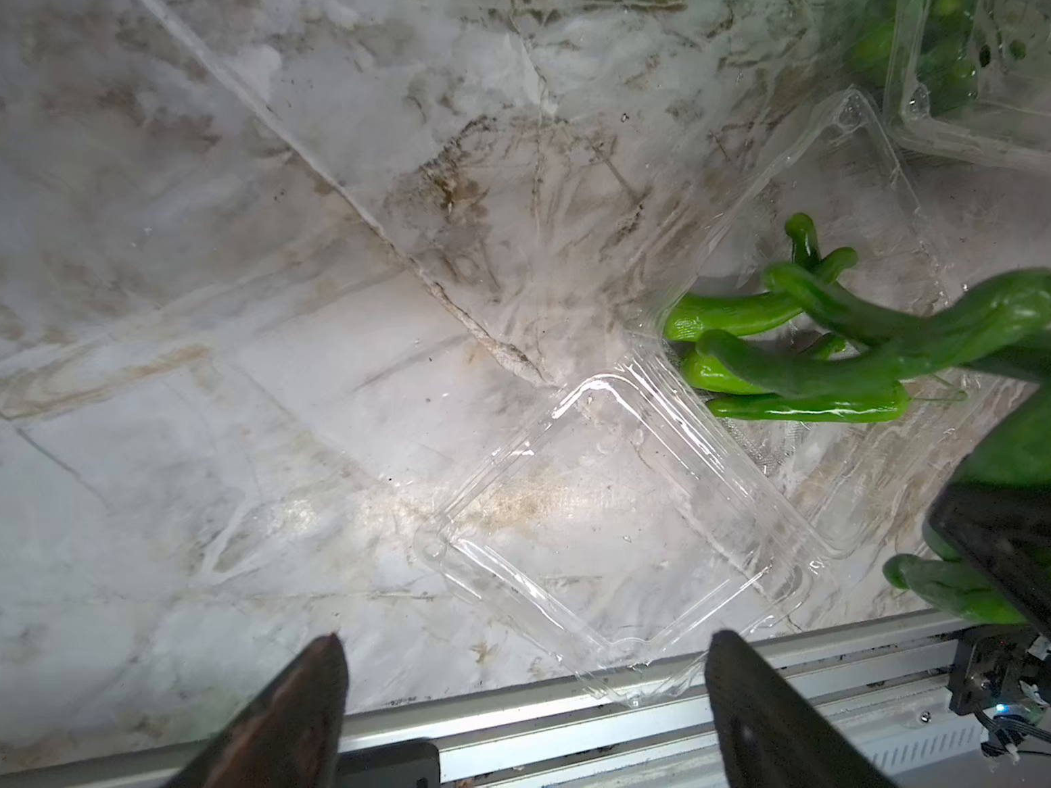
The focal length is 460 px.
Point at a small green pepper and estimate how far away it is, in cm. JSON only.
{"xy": [755, 313], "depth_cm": 22.4}
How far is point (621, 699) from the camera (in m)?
0.281
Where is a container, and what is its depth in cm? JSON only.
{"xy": [620, 532], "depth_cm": 25.8}
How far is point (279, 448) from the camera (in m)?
0.202
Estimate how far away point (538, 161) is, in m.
0.208
